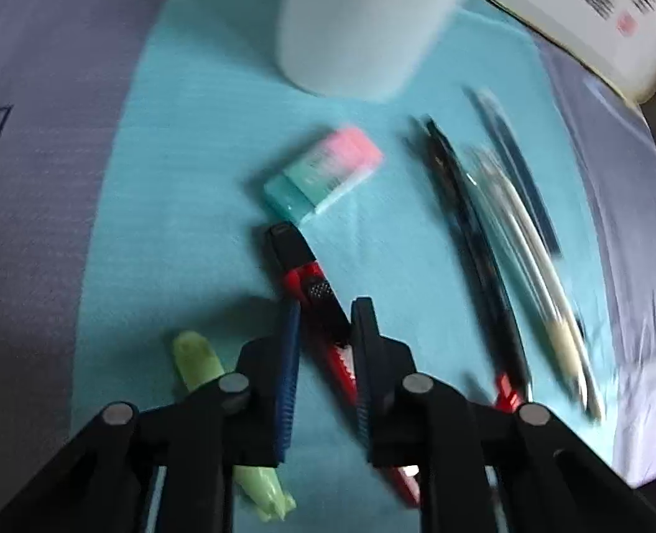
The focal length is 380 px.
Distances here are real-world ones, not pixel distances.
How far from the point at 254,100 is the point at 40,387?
143mm

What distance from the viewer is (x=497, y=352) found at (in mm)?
147

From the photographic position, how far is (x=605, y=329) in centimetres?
16.6

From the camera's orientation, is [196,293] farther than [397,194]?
No

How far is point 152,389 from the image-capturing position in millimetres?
113

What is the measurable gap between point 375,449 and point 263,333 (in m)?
0.066

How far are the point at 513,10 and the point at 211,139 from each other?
0.820 ft

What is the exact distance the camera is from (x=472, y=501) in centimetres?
5.0

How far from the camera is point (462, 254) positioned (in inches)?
6.09

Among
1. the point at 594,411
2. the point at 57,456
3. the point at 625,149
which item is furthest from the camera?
the point at 625,149

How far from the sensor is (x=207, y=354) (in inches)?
4.54

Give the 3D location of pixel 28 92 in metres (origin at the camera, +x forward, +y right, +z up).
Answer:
(0.122, -0.140, 0.074)

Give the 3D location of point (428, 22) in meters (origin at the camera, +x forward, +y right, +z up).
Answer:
(0.119, 0.039, 0.091)

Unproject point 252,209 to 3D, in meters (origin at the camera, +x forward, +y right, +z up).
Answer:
(0.138, -0.028, 0.021)

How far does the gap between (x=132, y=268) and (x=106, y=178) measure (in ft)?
0.124

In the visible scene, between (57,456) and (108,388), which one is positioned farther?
(108,388)

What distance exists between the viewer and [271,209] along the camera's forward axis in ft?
0.458

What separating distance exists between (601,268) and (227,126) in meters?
0.208

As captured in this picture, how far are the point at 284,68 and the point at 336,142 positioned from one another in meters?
0.047

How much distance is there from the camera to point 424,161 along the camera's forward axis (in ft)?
0.532

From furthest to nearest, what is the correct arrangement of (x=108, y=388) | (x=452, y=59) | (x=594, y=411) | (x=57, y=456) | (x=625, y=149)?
(x=625, y=149) → (x=452, y=59) → (x=594, y=411) → (x=108, y=388) → (x=57, y=456)

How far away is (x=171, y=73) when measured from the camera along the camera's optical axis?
0.143 metres

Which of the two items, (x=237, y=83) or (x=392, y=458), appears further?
(x=237, y=83)
